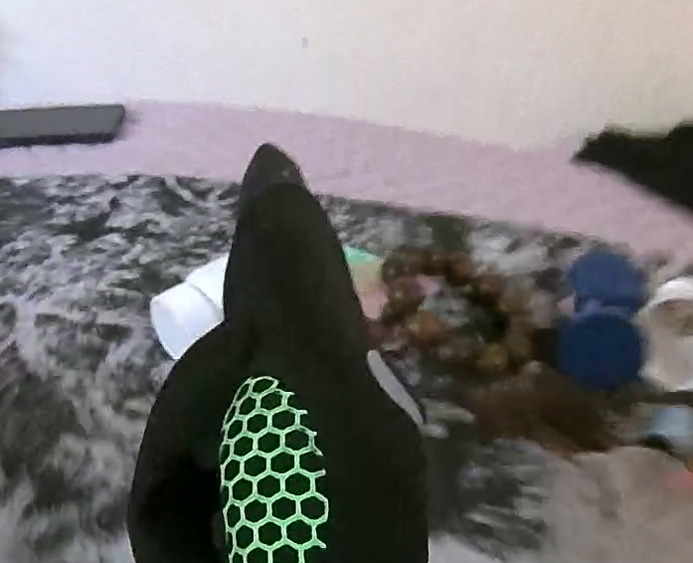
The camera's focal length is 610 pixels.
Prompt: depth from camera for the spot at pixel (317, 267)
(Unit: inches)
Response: The spot at pixel (317, 267) sits about 5.4 inches away.

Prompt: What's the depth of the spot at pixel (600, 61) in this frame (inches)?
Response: It's roughly 26.7 inches from the lens.

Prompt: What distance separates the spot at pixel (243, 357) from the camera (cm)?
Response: Roughly 12.6 centimeters.

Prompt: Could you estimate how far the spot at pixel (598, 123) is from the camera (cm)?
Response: Depth: 71.6 centimeters.

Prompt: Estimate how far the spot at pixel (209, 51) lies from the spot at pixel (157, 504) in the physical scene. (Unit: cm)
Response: ~70.6 centimeters

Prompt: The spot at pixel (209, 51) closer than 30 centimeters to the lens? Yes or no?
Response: no

